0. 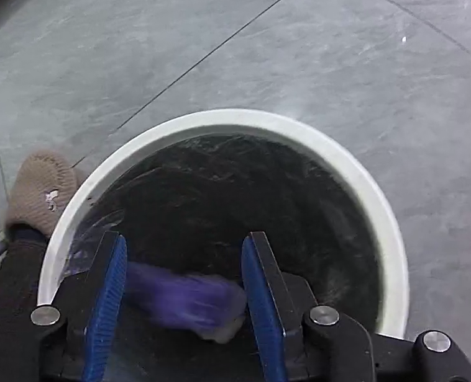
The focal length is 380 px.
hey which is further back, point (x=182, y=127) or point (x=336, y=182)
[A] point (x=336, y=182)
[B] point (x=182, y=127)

B

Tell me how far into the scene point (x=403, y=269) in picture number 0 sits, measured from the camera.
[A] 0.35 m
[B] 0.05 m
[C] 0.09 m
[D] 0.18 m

D

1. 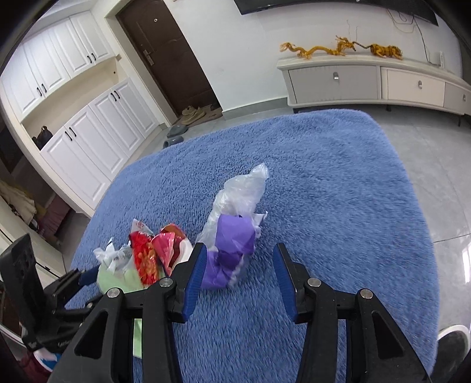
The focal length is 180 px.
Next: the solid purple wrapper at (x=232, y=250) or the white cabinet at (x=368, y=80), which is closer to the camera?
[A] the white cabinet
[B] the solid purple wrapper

B

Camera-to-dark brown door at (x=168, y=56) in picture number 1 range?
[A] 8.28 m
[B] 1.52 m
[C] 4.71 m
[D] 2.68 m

B

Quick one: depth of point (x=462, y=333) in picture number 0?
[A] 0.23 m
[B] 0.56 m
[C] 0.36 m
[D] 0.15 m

C

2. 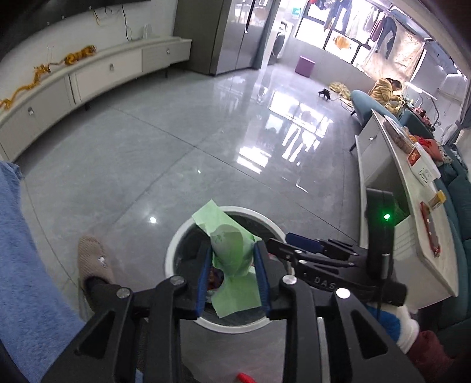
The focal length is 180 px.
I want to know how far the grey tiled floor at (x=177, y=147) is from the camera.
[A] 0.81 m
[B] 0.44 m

A

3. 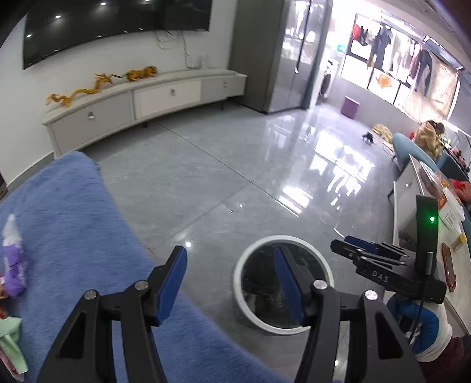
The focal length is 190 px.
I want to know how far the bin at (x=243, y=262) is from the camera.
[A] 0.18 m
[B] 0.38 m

B

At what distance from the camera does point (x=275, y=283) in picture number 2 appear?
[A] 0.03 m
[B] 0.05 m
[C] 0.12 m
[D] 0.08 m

D

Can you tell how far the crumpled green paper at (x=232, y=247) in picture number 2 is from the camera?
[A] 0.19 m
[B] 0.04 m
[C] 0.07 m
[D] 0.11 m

D

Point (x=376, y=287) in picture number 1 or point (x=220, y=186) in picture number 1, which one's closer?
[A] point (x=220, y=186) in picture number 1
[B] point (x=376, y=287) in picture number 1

B

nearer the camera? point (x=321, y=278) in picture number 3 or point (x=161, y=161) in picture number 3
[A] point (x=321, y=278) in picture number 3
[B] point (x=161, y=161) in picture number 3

A

